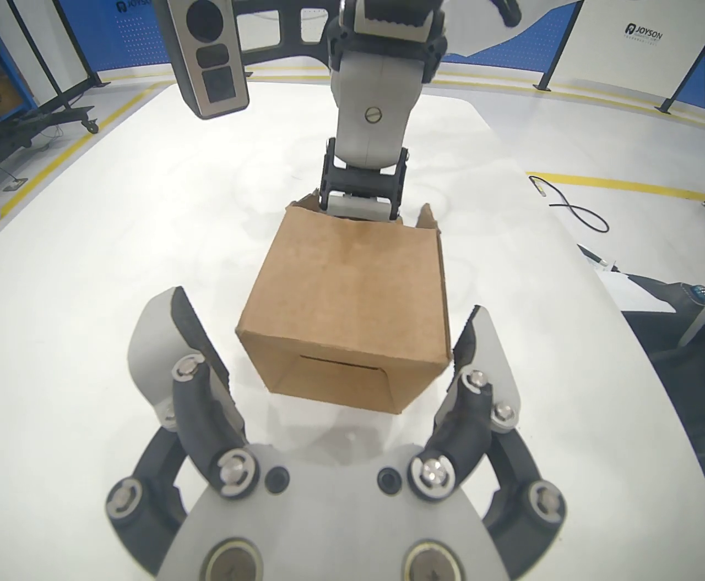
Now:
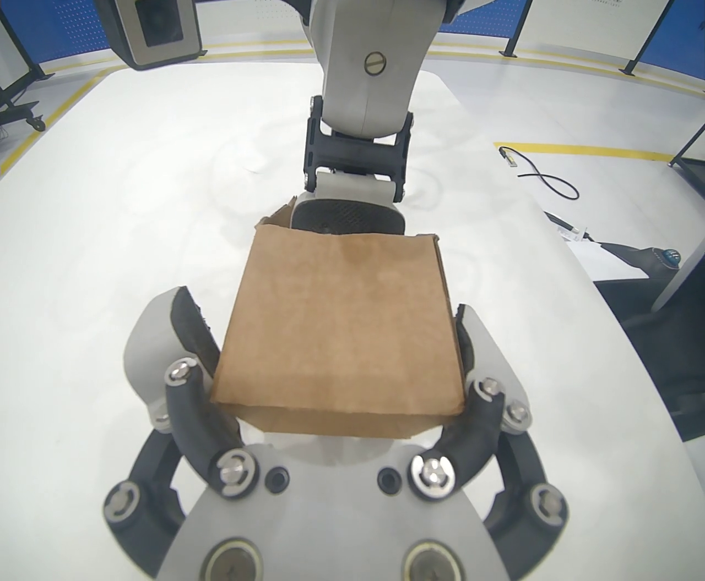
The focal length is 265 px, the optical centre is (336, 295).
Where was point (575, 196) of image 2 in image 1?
[605, 229]
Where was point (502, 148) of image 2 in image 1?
[532, 178]
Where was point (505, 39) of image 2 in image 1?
[540, 73]
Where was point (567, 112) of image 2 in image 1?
[599, 146]
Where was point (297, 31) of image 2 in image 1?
hidden
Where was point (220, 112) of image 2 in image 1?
[268, 125]
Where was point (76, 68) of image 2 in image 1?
[131, 79]
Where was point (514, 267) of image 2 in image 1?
[535, 277]
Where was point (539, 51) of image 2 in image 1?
[573, 86]
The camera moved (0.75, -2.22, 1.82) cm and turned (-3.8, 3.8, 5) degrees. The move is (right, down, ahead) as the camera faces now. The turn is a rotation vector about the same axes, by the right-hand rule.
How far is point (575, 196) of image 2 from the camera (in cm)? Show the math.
Same point in image 1: (605, 229)
Lens distortion: too large to triangulate
Depth by eye ≈ 125.2 cm
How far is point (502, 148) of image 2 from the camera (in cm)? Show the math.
Same point in image 1: (532, 178)
Lens distortion: too large to triangulate
Depth by eye ≈ 145.2 cm
